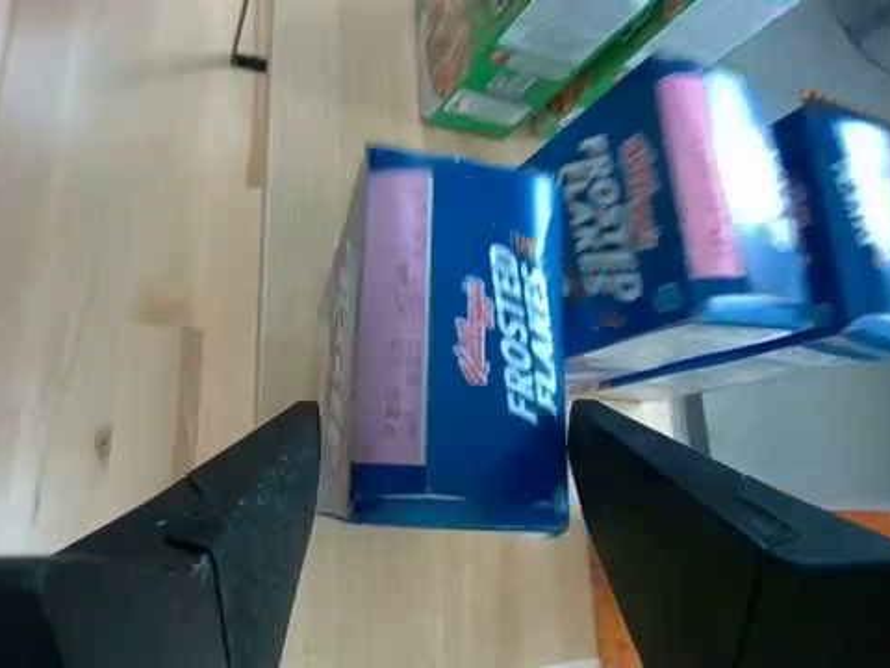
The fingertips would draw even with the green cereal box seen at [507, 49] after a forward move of 15.0cm.
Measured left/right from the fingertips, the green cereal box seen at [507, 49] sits 2.7cm right.
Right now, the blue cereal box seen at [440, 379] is 1.3cm from the gripper tips.
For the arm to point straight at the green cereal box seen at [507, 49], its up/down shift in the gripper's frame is 7.6cm up.
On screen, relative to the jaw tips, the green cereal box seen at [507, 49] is higher.
